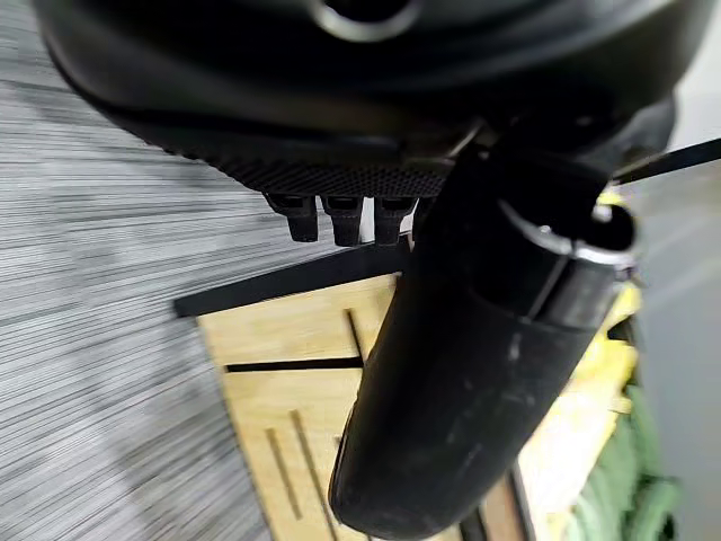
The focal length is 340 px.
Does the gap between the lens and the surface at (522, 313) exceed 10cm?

No.

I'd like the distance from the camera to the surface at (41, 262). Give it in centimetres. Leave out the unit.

56

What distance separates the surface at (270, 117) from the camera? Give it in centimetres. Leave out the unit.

5

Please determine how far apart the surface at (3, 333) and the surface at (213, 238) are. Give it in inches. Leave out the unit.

16

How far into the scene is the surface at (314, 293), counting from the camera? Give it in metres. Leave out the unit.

0.47

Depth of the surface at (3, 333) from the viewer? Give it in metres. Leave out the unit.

0.51

